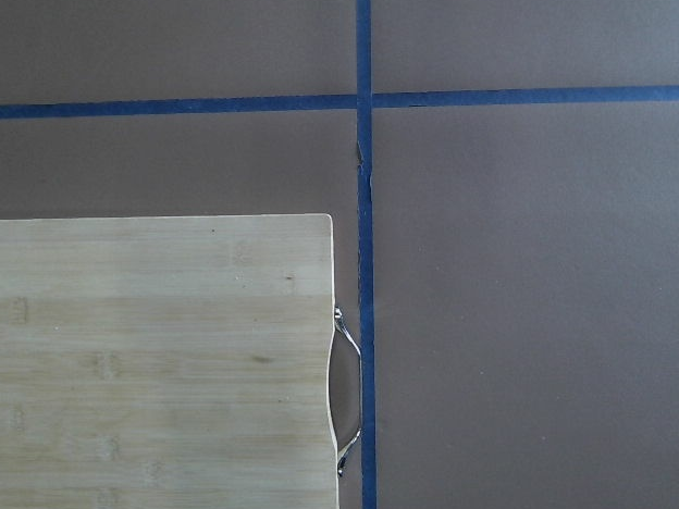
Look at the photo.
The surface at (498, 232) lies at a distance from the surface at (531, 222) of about 2.3 cm.
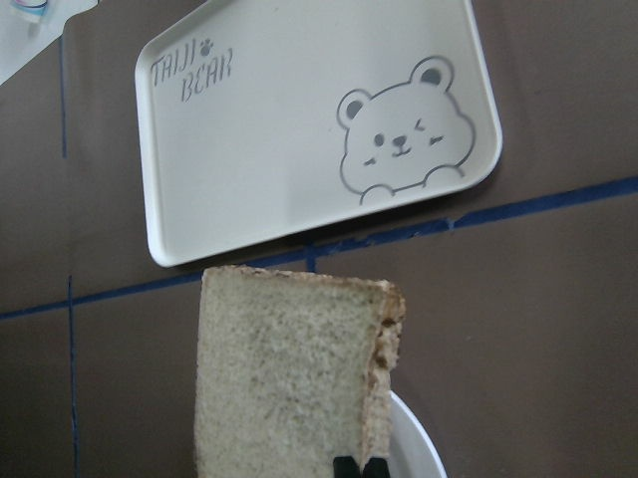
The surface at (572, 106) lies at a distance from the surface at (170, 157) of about 39.8 cm.
